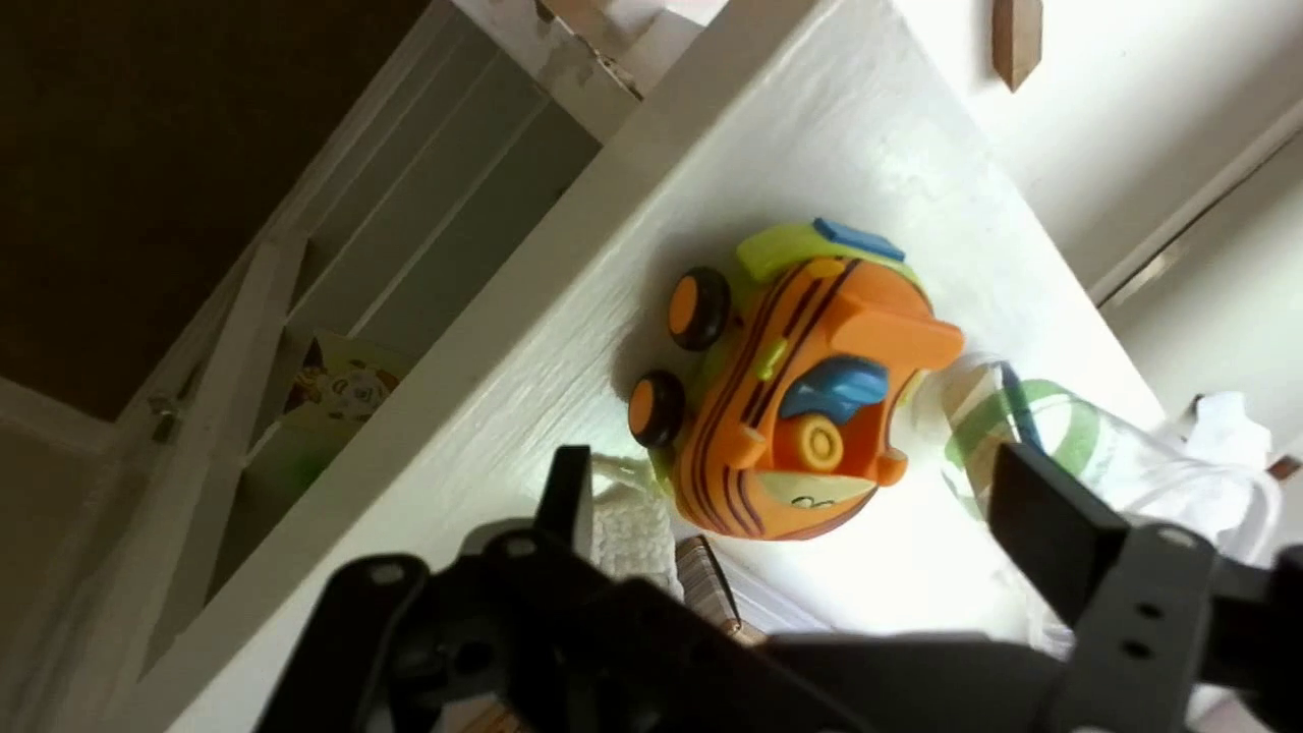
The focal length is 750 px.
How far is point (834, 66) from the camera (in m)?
0.245
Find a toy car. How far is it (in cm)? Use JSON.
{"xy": [820, 337], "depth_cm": 23.6}
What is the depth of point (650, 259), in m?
0.261
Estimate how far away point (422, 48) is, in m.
1.110
